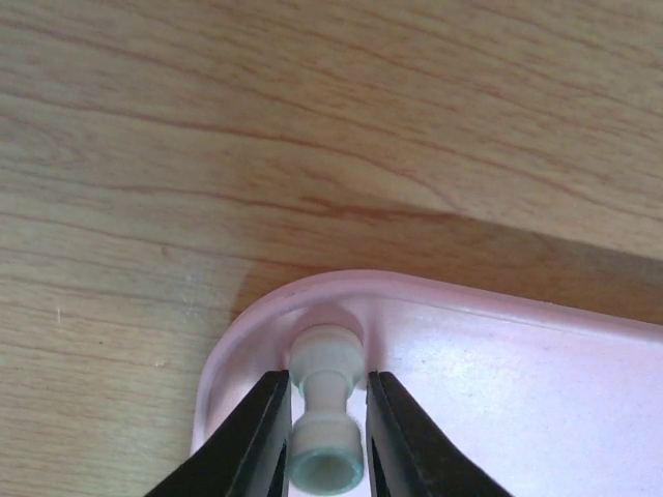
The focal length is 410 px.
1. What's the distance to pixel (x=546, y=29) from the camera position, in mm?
69mm
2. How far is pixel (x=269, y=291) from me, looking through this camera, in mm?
90mm
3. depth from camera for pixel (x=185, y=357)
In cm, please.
9.8cm
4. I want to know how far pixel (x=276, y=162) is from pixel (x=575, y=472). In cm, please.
12.1cm
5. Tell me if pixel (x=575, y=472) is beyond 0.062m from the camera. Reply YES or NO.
YES
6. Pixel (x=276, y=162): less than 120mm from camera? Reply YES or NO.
YES
